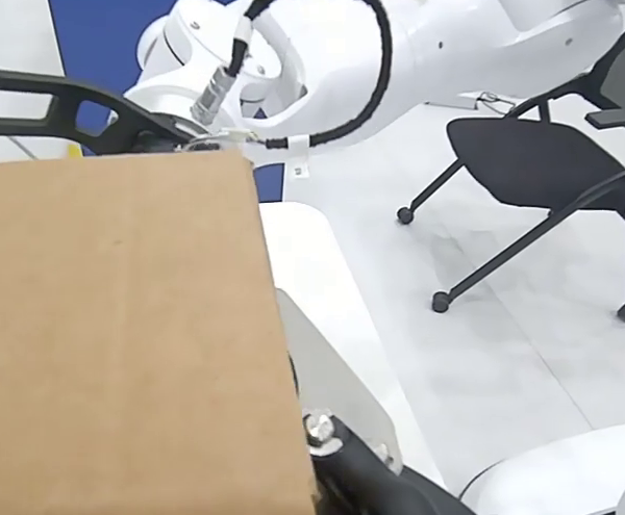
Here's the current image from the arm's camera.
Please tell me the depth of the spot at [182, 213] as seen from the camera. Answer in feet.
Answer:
0.3
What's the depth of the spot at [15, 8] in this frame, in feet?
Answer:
11.4
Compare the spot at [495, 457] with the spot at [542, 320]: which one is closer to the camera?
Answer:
spot at [495, 457]
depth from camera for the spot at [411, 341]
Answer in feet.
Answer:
4.6
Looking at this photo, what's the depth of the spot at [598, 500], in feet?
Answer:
2.4
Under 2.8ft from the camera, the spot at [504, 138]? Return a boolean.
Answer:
false
